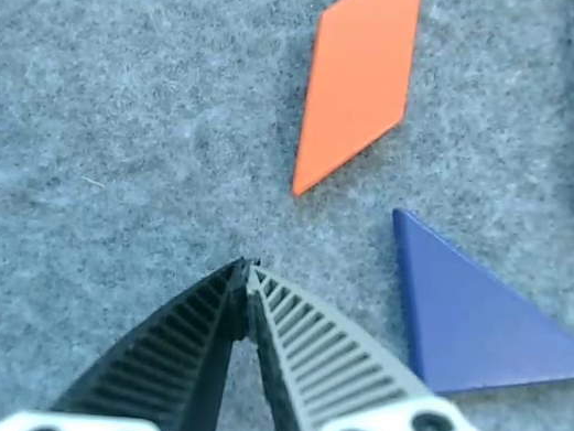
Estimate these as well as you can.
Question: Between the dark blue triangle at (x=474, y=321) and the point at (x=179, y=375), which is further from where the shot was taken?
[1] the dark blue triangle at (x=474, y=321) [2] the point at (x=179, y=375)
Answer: [1] the dark blue triangle at (x=474, y=321)

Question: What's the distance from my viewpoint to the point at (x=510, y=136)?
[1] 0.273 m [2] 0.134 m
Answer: [2] 0.134 m

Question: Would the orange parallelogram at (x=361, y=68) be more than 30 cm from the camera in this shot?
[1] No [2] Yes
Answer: [1] No

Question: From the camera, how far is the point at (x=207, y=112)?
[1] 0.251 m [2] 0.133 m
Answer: [2] 0.133 m

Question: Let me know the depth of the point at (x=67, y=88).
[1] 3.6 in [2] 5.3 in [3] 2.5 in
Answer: [2] 5.3 in

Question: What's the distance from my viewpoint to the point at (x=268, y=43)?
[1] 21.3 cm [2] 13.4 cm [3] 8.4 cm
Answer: [2] 13.4 cm

